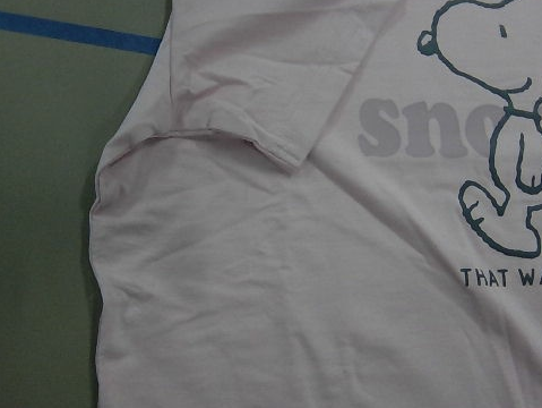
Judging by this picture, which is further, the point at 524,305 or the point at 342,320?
the point at 524,305

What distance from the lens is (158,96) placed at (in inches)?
10.97

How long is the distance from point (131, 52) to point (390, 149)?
153 millimetres

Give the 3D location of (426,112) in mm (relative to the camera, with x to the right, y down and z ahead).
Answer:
(91, -54, 311)

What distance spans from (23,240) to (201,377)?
112 millimetres

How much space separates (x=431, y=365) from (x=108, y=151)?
0.204m

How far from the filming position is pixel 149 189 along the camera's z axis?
0.274m

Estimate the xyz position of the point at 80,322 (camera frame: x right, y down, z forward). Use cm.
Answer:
(-9.3, 5.8, 25.8)

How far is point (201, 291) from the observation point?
0.271 m

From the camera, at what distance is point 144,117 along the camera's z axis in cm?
27.2

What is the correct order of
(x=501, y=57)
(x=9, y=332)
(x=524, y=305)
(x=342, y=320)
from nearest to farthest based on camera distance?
(x=9, y=332), (x=342, y=320), (x=524, y=305), (x=501, y=57)

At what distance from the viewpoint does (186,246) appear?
0.274 metres

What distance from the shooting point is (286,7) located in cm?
30.4

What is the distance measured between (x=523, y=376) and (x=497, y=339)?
2.5 cm

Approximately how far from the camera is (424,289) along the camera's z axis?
29.1cm

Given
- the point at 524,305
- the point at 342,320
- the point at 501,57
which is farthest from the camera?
the point at 501,57

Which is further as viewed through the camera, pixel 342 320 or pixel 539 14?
pixel 539 14

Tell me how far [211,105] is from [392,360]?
16.7 centimetres

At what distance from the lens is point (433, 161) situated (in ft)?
1.003

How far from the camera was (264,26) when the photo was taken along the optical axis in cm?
29.9

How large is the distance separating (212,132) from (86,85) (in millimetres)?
70

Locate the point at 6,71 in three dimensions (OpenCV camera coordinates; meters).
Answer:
(-0.137, -0.068, 0.271)

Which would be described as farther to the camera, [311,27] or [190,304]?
[311,27]
